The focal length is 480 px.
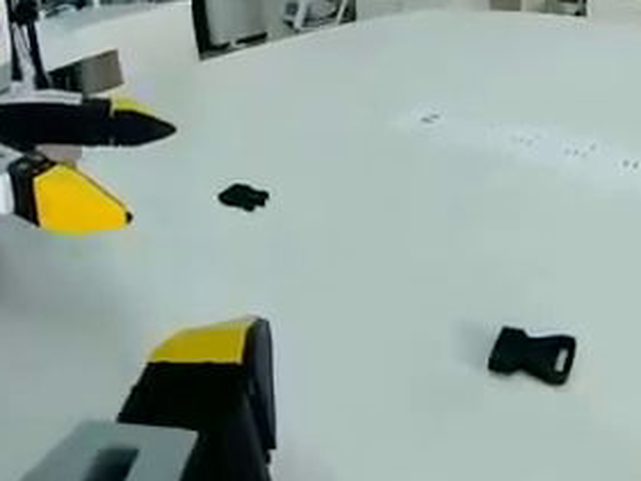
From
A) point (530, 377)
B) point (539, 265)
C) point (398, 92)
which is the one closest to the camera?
point (530, 377)

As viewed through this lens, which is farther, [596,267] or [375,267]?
[375,267]

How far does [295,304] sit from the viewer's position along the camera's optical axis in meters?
0.21

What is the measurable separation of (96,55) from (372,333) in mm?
1946

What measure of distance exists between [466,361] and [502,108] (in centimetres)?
26.9

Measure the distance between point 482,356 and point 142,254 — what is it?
185mm

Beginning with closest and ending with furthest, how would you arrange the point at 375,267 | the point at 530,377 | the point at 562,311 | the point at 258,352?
1. the point at 258,352
2. the point at 530,377
3. the point at 562,311
4. the point at 375,267

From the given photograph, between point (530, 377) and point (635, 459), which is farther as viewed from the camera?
point (530, 377)

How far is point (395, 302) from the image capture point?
0.20 m

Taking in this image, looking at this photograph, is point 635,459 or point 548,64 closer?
point 635,459

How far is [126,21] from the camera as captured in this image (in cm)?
172.9

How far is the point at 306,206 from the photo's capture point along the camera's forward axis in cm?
27.5

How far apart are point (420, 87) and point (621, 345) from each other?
13.79 inches

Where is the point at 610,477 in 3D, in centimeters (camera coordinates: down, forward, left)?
(7.3, 10.7, -7.1)

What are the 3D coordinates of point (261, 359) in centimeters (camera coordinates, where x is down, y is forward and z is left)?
(2.6, 10.5, 1.4)

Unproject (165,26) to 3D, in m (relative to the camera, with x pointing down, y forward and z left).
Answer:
(-0.827, 1.825, 0.710)

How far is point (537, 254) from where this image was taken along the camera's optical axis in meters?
0.20

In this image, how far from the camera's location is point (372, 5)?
2693 millimetres

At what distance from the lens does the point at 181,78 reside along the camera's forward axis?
2.055 feet

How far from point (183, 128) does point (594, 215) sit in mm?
358

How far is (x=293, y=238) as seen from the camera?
24.9 centimetres

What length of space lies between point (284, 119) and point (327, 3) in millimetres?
2916

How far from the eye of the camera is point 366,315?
19.2cm
